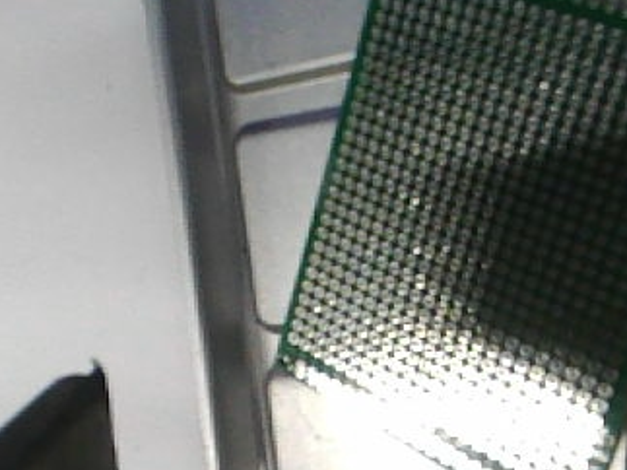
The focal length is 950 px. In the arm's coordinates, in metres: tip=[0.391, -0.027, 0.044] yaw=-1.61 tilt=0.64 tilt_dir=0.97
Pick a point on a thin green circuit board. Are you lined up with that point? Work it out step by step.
Thin green circuit board: pixel (540, 113)
Where the gripper would land if it went straight down: (497, 374)
Offset right in the picture ≈ 0.008 m
Offset up in the picture ≈ 0.039 m
Picture right, in the arm's axes = (cos(yaw), sin(yaw)) = (cos(-1.61), sin(-1.61)) = (-0.039, -0.999)
Picture up, in the arm's axes = (-sin(yaw), cos(yaw)) = (0.999, -0.039)
Move = offset right * picture right + offset up * picture up = 0.008 * (-0.039, -0.999) + 0.039 * (0.999, -0.039) = (0.039, -0.010) m
Goal = tip + move = (0.391, -0.027) + (0.039, -0.010) = (0.430, -0.037) m
Length of the move = sqrt(0.039^2 + (-0.010)^2) = 0.040 m
Lined up (within 0.02 m)? 0.040 >= 0.02, so no
